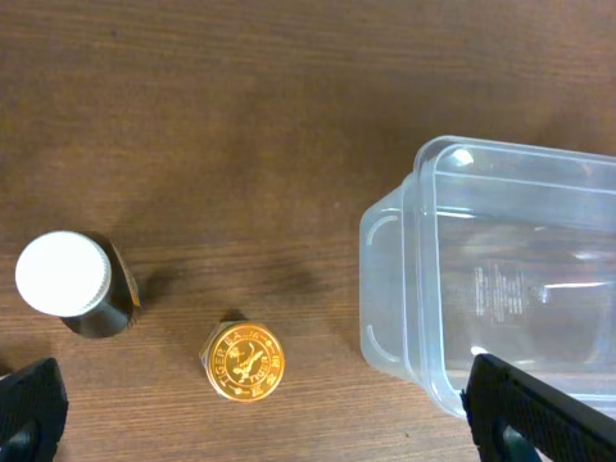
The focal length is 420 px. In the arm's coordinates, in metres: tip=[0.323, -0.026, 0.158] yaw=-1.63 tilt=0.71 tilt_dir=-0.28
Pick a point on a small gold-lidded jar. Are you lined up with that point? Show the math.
Small gold-lidded jar: at (240, 357)
Spot straight below the gripper: (221, 353)
Offset right in the picture ≈ 0.009 m
Offset up in the picture ≈ -0.001 m
Picture right, in the arm's axes = (cos(yaw), sin(yaw)) = (cos(-1.63), sin(-1.63)) = (-0.059, -0.998)
Picture up, in the arm's axes = (-sin(yaw), cos(yaw)) = (0.998, -0.059)
Move = offset right × picture right + offset up × picture up = 0.009 × (-0.059, -0.998) + (-0.001) × (0.998, -0.059) = (-0.002, -0.009) m
Goal = tip + move = (0.323, -0.026) + (-0.002, -0.009) = (0.321, -0.035) m
Length of the move = √((-0.002)² + (-0.009)²) = 0.009 m
Lined up (within 0.02 m)? 0.009 < 0.02, so yes
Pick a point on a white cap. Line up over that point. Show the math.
White cap: at (64, 267)
Spot straight below the gripper: (221, 353)
Offset right in the picture ≈ -0.062 m
Offset up in the picture ≈ 0.032 m
Picture right, in the arm's axes = (cos(yaw), sin(yaw)) = (cos(-1.63), sin(-1.63)) = (-0.059, -0.998)
Picture up, in the arm's axes = (-sin(yaw), cos(yaw)) = (0.998, -0.059)
Move = offset right × picture right + offset up × picture up = -0.062 × (-0.059, -0.998) + 0.032 × (0.998, -0.059) = (0.036, 0.060) m
Goal = tip + move = (0.323, -0.026) + (0.036, 0.060) = (0.359, 0.034) m
Length of the move = √(0.036² + 0.060²) = 0.070 m
Lined up to begin with (within 0.02 m)? 0.070 ≥ 0.02, so no
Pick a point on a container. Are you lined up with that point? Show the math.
Container: at (515, 238)
Spot straight below the gripper: (221, 353)
Offset right in the picture ≈ 0.227 m
Offset up in the picture ≈ 0.084 m
Picture right, in the arm's axes = (cos(yaw), sin(yaw)) = (cos(-1.63), sin(-1.63)) = (-0.059, -0.998)
Picture up, in the arm's axes = (-sin(yaw), cos(yaw)) = (0.998, -0.059)
Move = offset right × picture right + offset up × picture up = 0.227 × (-0.059, -0.998) + 0.084 × (0.998, -0.059) = (0.070, -0.232) m
Goal = tip + move = (0.323, -0.026) + (0.070, -0.232) = (0.393, -0.258) m
Length of the move = √(0.070² + (-0.232)²) = 0.242 m
Lined up (within 0.02 m)? 0.242 ≥ 0.02, so no
